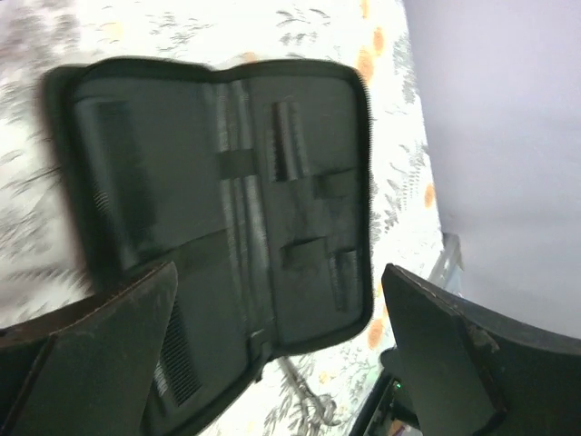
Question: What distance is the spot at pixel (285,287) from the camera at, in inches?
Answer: 10.8

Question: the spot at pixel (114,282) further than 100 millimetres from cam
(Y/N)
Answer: Y

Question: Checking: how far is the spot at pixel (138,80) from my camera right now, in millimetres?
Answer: 177

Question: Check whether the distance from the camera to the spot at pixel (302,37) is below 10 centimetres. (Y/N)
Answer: N

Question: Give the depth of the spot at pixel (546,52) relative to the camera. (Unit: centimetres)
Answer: 37.7

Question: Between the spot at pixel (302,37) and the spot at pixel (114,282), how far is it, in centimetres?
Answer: 22.6

